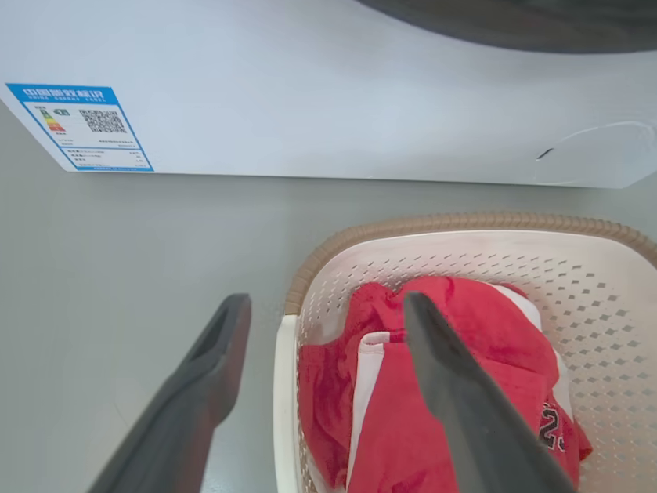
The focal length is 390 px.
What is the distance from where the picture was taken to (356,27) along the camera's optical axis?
8.31 inches

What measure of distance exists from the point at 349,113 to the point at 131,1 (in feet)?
0.498

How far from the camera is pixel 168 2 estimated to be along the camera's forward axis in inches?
7.99

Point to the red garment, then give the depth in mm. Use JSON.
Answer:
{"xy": [398, 447], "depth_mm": 250}

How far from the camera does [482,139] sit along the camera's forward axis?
0.309m

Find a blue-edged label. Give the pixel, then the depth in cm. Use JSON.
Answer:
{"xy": [81, 128], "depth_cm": 29.9}

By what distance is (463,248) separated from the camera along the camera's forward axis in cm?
27.2

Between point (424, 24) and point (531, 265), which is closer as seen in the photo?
point (424, 24)

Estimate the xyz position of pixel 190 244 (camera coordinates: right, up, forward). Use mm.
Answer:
(-137, 2, 378)

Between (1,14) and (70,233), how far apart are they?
8.34 inches

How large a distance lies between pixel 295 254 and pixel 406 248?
14.7 centimetres

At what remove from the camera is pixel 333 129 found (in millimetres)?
303

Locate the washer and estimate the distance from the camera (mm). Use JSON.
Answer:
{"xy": [343, 94], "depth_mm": 265}

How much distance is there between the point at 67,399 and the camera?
12.53 inches

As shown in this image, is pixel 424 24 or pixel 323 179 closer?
pixel 424 24

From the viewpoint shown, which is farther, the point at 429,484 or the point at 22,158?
the point at 22,158

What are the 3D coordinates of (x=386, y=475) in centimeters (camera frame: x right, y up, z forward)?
(3.8, -15.1, 24.6)

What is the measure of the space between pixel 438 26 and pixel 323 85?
0.302ft

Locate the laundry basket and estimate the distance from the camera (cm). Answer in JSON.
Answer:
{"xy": [484, 223], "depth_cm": 24.7}

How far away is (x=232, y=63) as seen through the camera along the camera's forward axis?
0.800ft

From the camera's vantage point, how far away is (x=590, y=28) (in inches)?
7.24
